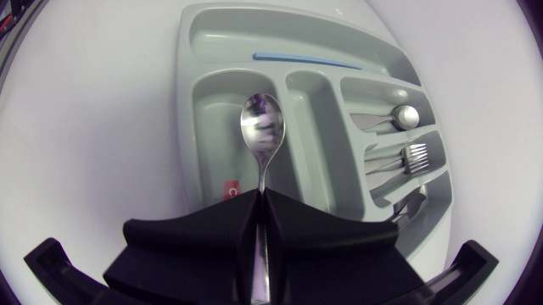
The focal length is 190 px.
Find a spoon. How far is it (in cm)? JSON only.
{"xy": [263, 122], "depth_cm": 11.1}
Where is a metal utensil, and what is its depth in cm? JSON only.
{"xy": [404, 117], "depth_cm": 23.7}
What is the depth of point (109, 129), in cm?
11.6
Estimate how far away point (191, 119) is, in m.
0.111
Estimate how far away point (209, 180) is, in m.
0.131
